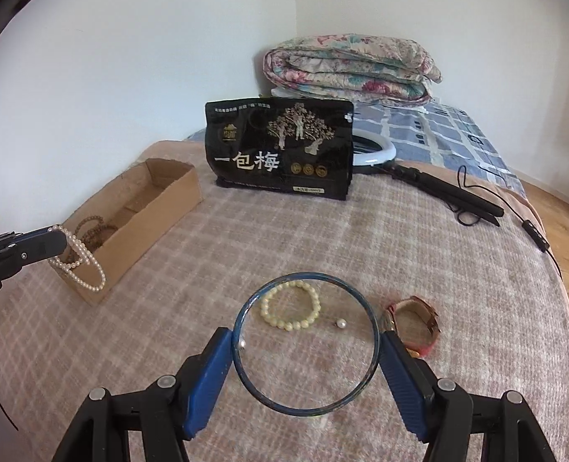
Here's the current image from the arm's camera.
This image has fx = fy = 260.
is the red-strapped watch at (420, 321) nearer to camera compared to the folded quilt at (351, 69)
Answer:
Yep
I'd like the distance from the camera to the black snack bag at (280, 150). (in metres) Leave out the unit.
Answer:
0.37
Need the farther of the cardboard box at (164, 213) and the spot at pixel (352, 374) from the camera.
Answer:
cardboard box at (164, 213)
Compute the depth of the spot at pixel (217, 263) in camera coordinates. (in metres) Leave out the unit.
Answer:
0.30
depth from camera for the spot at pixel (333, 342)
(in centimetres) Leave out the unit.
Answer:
21
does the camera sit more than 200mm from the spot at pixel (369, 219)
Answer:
Yep
